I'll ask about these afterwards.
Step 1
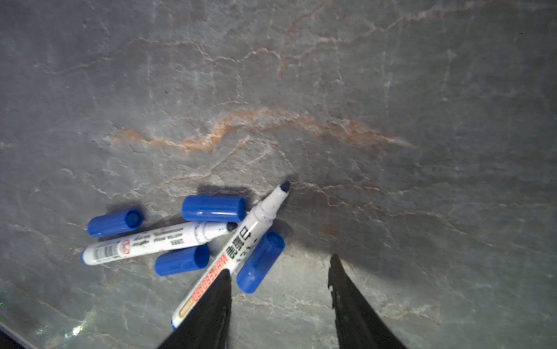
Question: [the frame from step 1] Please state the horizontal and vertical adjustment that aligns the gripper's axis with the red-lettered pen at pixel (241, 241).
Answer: Left 21 mm, then up 7 mm

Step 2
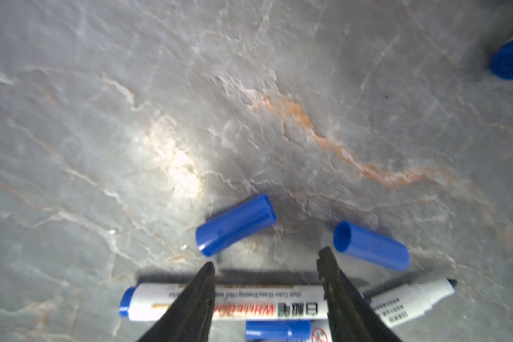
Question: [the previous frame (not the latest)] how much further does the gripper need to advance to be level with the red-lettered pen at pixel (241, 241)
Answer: Around 16 mm

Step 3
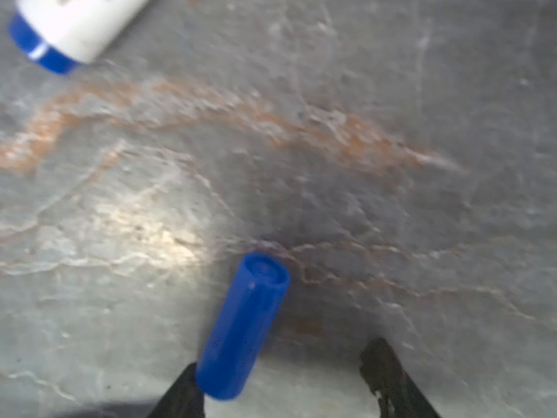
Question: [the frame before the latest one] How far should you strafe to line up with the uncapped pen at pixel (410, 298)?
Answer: Right 78 mm

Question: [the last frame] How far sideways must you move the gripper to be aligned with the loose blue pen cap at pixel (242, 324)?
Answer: Left 11 mm

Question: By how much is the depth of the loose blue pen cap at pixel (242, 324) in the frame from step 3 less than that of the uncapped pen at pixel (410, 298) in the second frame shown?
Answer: 28 mm

